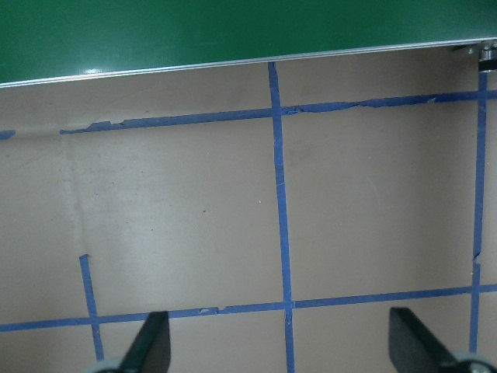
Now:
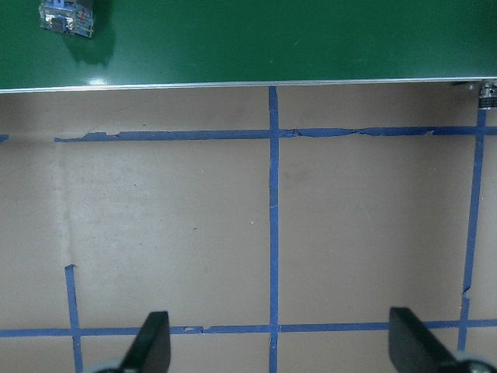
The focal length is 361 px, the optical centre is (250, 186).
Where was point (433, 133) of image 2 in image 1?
[435, 100]
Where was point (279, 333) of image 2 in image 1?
[294, 309]
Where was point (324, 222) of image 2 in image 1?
[331, 197]
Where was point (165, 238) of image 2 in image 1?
[175, 222]
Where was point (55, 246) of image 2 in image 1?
[68, 237]
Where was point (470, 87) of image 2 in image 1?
[470, 51]
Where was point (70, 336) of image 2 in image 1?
[89, 325]
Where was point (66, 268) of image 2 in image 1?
[80, 258]
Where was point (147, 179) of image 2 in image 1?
[153, 165]
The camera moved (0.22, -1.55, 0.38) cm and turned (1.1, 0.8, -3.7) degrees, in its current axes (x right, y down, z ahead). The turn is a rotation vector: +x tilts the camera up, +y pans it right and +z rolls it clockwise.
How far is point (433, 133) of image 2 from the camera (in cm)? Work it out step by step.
In image 1: (435, 100)
Lens distortion: small
Without the rotation = (435, 100) rotated by (-1.1, -0.8, 3.7) degrees = (433, 120)
Shift in y = 120 − 133 = -13 px
Pixels from centre = 120 − 186 = -66 px
Depth = (focal length × move down − pixels from centre × move ahead) / shift = (361 × (-1.55) − (-66) × 0.38) / (-13) = (-559.55 − (-25.08)) / (-13) = -534.47 / (-13) = 41.1 cm
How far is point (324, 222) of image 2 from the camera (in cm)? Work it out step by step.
In image 1: (331, 197)
Lens distortion: small
Without the rotation = (331, 197) rotated by (-1.1, -0.8, 3.7) degrees = (325, 209)
Shift in y = 209 − 222 = -13 px
Pixels from centre = 209 − 186 = 23 px
Depth = (focal length × move down − pixels from centre × move ahead) / shift = (361 × (-1.55) − 23 × 0.38) / (-13) = (-559.55 − 8.74) / (-13) = -568.29 / (-13) = 43.7 cm
